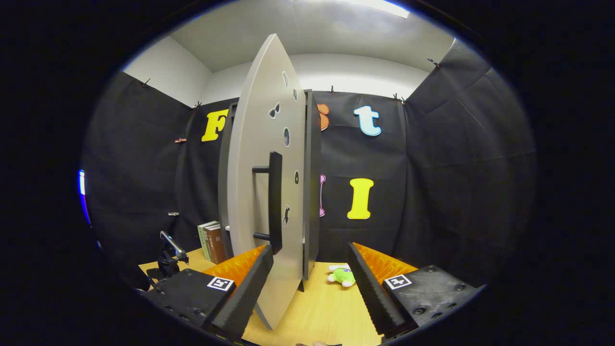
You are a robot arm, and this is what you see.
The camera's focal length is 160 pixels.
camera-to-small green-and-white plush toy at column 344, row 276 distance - 600 millimetres
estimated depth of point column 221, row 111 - 1086 millimetres
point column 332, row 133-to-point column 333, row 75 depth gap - 177 millimetres
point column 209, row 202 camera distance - 1021 millimetres
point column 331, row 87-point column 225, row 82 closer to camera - Point column 331, row 87
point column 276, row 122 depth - 266 millimetres
